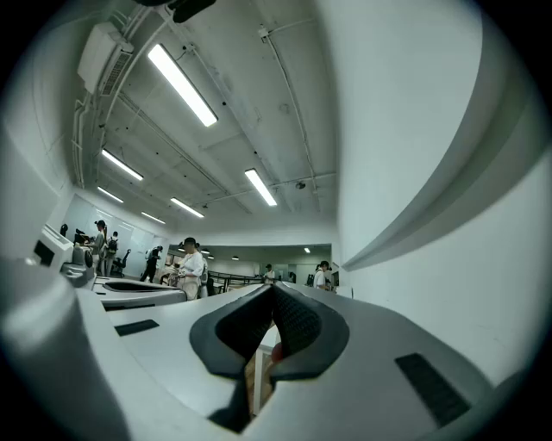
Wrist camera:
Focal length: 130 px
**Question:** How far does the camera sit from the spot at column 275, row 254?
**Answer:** 5.66 m from the camera.

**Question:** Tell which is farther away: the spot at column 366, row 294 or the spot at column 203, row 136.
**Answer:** My answer is the spot at column 203, row 136.

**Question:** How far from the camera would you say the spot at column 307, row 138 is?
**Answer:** The spot at column 307, row 138 sits about 1.76 m away.

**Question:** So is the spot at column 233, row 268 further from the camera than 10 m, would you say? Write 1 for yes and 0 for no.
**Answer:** 0

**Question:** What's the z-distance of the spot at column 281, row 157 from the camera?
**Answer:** Around 2.34 m.

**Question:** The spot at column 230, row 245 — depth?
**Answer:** The spot at column 230, row 245 sits about 4.42 m away.

